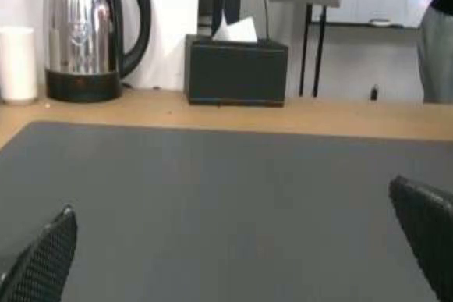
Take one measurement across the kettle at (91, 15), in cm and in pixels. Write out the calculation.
Real span ≈ 19.9 cm
Edges: (44, 15), (150, 15)
Span in the image = 150 - 44 = 106 px
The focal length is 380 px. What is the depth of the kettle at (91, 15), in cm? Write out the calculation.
Depth = focal length · real span / span in the image = 380 · 19.9 / 106 = 71.3 cm
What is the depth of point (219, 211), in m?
0.384
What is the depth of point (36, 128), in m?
0.571
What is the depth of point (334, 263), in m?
0.319
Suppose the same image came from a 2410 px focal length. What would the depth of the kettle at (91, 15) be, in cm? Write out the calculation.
Depth = focal length · real span / span in the image = 2410 · 19.9 / 106 = 452.4 cm
